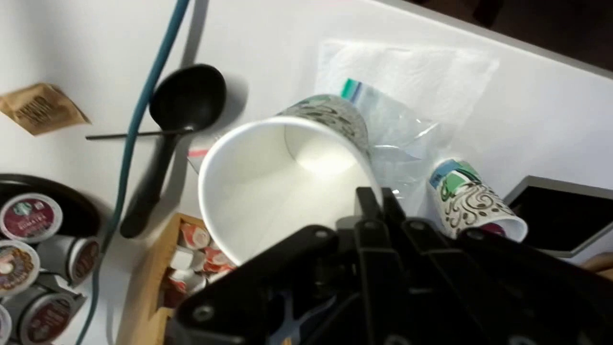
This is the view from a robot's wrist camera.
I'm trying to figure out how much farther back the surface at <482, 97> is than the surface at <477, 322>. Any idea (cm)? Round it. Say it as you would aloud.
Thirty-two centimetres
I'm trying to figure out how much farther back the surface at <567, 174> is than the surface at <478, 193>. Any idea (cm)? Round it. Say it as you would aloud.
Ten centimetres
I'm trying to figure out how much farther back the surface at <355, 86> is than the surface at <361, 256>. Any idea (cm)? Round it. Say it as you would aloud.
Twenty-six centimetres
